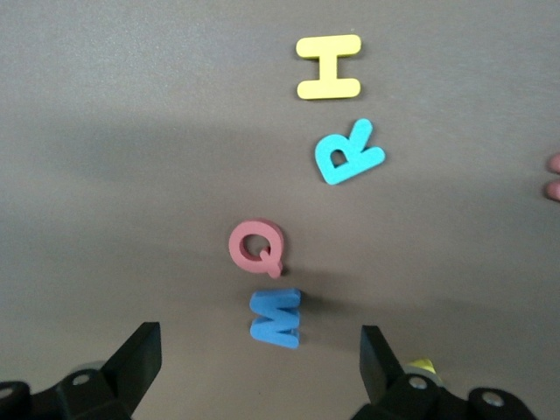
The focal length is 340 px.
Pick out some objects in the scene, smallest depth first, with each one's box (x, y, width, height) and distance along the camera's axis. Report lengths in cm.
1. yellow plastic piece: [296, 34, 65, 66]; 16.7 cm
2. pink foam letter: [228, 219, 56, 59]; 20.1 cm
3. yellow plastic piece: [408, 359, 29, 15]; 20.6 cm
4. blue letter M: [249, 289, 52, 59]; 21.1 cm

